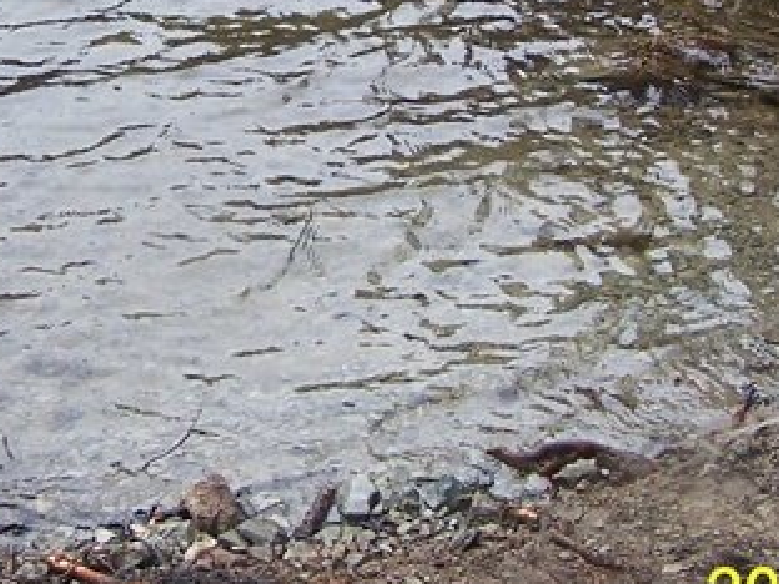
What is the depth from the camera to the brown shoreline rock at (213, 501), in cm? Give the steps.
Edges: (195, 481), (230, 530)
Real size across the line of sight ≈ 23.0 cm
Size in the image = √((230 − 195)² + (530 − 481)²) = 60 px
Focal length ≈ 1720 px
Depth = focal length × real size ÷ size in the image = 1720 × 23.0 ÷ 60 = 659.3 cm
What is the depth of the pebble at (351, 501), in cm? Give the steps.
Edges: (334, 498), (382, 498)
Real size across the line of sight ≈ 18.7 cm
Size in the image = 382 − 334 = 48 px
Depth = focal length × real size ÷ size in the image = 1720 × 18.7 ÷ 48 = 670.1 cm
